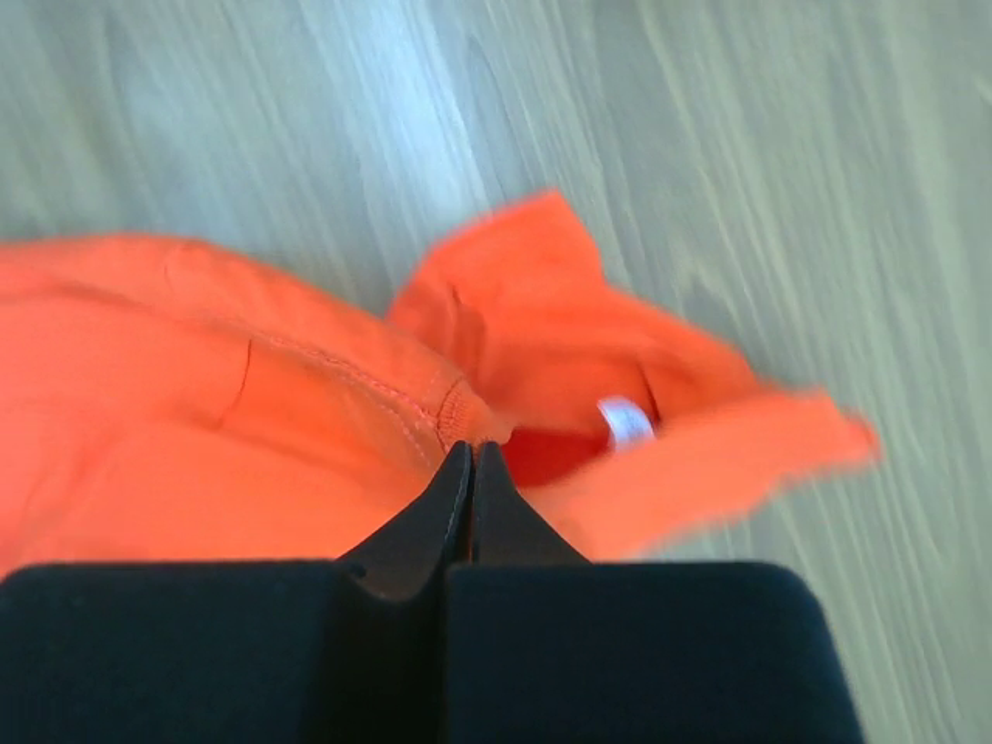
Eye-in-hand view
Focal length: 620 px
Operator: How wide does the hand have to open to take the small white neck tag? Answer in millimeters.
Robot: 20 millimeters
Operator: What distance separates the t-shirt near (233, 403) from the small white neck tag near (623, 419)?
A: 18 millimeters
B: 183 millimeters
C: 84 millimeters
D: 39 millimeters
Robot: B: 183 millimeters
